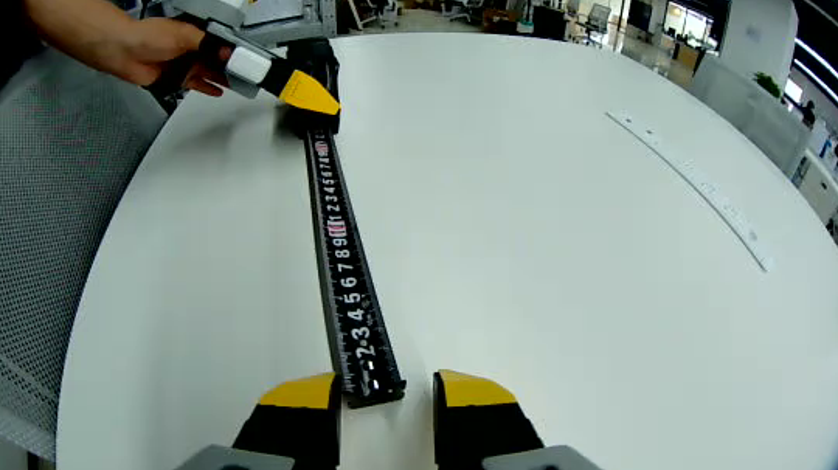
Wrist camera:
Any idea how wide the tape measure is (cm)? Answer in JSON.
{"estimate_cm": 2.5}
